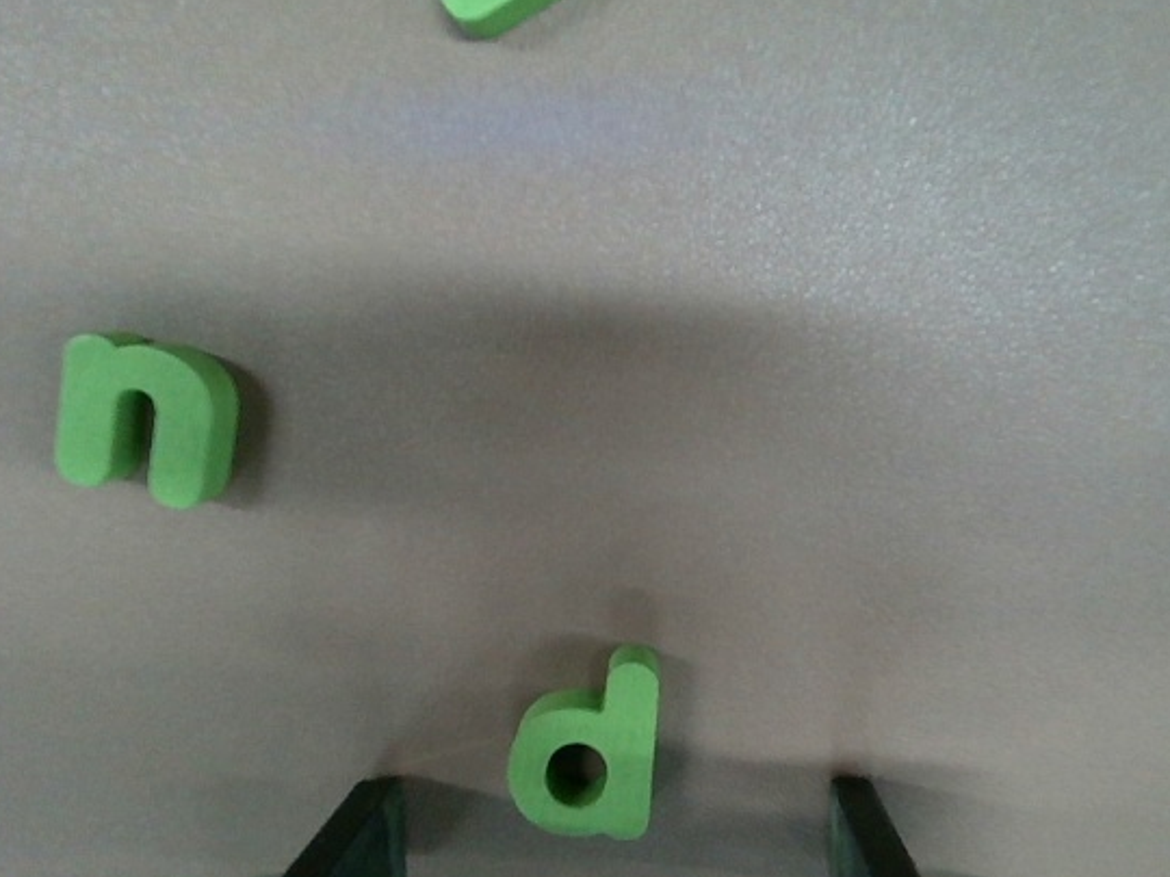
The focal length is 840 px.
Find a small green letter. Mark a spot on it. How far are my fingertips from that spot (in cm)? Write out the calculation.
Where the fingertips would meet: pixel (614, 802), depth ≈ 16.4 cm
Small green letter: pixel (570, 726), depth ≈ 13.4 cm
Forward = object depth − fingertip depth = 13.4 − 16.4 = -3.0 cm
Right of the fingertips ≈ -0.5 cm
Down from the fingertips ≈ -2.3 cm
Distance = √(forward² + right² + down²) = √((-3.0)² + (-0.5)² + (-2.3)²) = 3.8 cm
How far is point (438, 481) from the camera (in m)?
0.134
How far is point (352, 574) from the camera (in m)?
0.138
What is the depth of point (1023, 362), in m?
0.128
